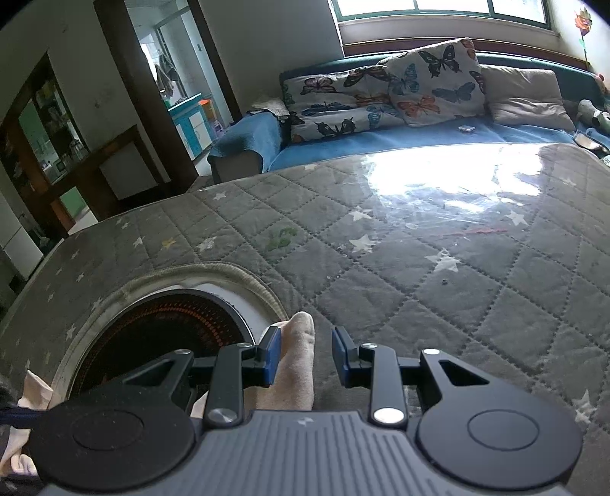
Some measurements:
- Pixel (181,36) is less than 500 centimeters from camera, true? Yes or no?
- Yes.
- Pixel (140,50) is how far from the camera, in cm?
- ~153.4 centimeters.
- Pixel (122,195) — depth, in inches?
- ~91.8 inches.
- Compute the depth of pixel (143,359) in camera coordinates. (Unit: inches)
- ~8.5 inches.
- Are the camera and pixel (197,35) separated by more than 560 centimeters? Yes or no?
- No.
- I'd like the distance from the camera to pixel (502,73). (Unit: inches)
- ~40.1 inches.
